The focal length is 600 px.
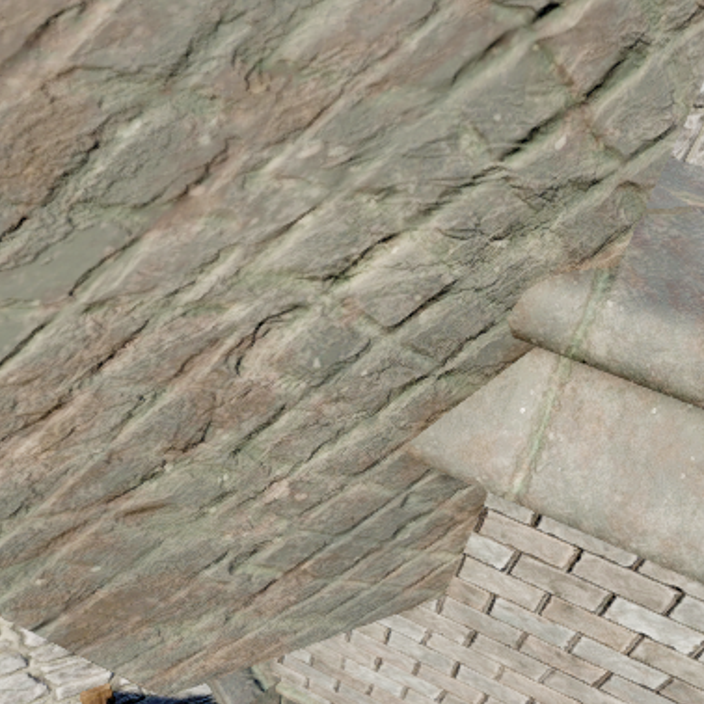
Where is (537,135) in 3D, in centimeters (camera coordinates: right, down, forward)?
(28, -33, 87)

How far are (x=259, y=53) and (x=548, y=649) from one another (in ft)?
6.16

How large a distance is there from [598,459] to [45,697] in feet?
20.2

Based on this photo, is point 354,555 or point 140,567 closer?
point 140,567

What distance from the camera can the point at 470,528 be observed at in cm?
167

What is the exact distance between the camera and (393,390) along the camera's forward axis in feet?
3.77

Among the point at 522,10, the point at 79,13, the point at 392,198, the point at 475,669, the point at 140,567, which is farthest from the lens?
the point at 475,669

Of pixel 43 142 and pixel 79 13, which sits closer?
pixel 79 13

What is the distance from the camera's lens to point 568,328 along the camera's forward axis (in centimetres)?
108

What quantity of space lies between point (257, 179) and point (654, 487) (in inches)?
37.6

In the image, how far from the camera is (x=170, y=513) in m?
1.16

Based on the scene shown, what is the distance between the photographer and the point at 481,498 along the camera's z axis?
5.18 ft

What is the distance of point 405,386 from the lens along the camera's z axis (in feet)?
3.79

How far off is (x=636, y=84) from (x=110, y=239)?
0.79 m

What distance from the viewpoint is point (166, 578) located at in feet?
4.26

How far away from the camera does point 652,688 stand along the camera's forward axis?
5.70 ft

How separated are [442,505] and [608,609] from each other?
0.59 m

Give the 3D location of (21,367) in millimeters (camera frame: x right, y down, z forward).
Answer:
(-437, 19, 852)

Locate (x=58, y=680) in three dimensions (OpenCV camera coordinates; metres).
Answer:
(-2.49, 2.83, 5.55)

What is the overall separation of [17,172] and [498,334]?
82 centimetres

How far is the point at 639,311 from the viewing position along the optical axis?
104cm

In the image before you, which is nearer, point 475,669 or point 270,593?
point 270,593

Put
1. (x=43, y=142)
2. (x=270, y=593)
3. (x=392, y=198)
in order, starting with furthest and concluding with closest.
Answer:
(x=270, y=593), (x=392, y=198), (x=43, y=142)
